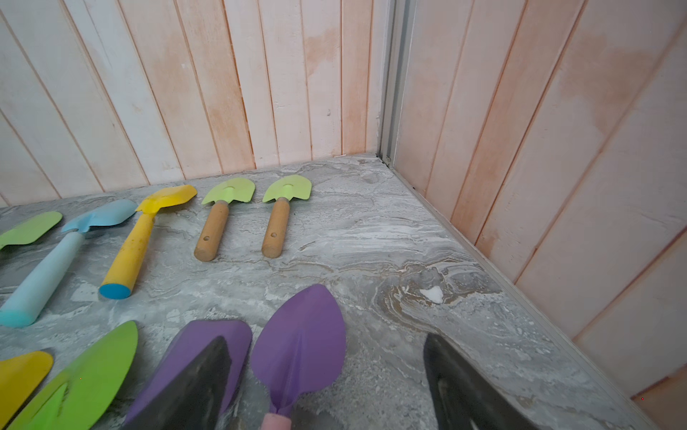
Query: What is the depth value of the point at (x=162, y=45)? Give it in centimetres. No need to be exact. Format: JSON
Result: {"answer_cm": 36}
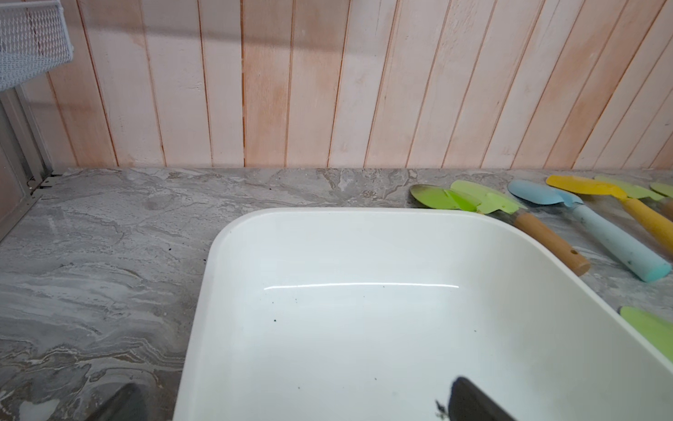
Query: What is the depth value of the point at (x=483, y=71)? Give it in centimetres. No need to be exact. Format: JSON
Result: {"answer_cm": 49}
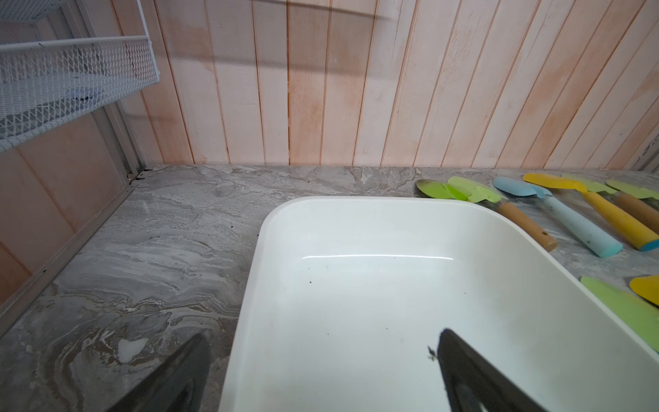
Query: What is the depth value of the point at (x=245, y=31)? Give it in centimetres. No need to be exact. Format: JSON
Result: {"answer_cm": 34}
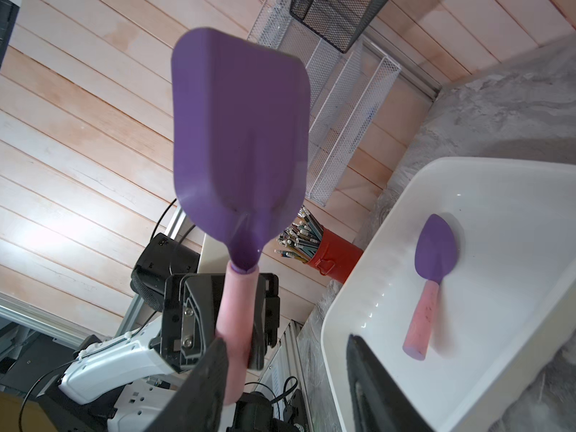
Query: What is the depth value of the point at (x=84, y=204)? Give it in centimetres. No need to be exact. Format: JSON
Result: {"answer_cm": 63}
